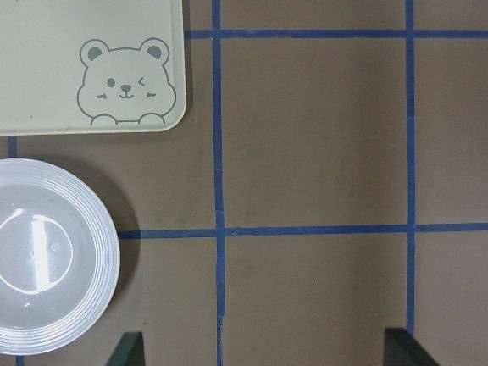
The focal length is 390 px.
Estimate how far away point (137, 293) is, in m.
0.48
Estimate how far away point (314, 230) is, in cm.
48.5
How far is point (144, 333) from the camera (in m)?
0.48
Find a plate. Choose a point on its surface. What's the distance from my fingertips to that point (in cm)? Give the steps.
Where the fingertips would meet: at (261, 338), depth ≈ 16.0 cm
Plate: at (39, 246), depth ≈ 46.7 cm
Ahead = object depth − fingertip depth = 46.7 − 16.0 = 30.7 cm
Right of the fingertips ≈ -24.0 cm
Down from the fingertips ≈ 0.2 cm
Distance = √(ahead² + right² + down²) = √(30.7² + (-24.0)² + 0.2²) = 39.0 cm
